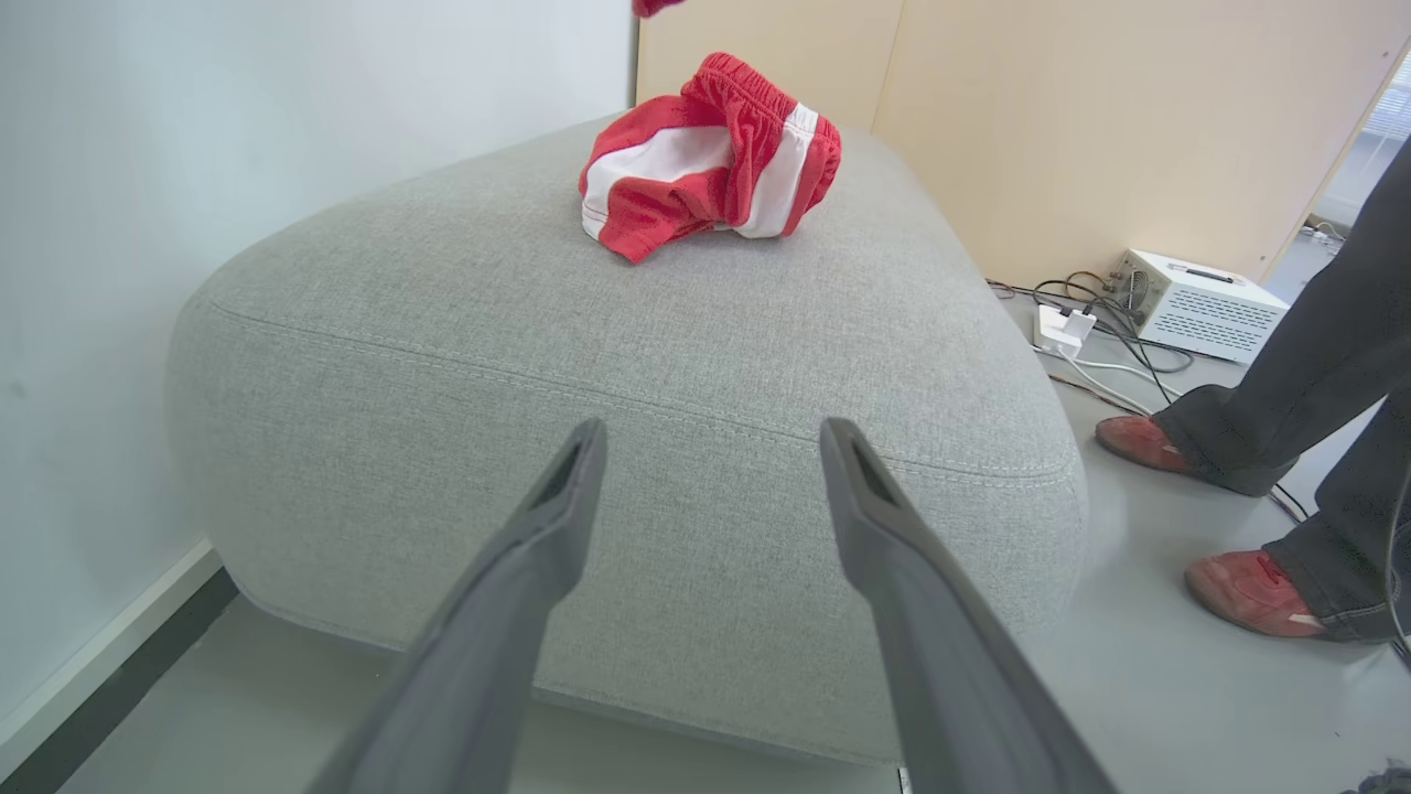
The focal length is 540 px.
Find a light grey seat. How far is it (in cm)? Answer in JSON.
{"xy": [550, 365], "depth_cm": 26.7}
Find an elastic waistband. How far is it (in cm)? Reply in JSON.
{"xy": [752, 88], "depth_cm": 30.3}
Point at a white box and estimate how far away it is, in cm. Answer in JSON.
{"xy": [1196, 304], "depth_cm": 125.0}
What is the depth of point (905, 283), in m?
0.357
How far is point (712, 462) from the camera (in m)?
0.259
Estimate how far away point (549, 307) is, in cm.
28.5
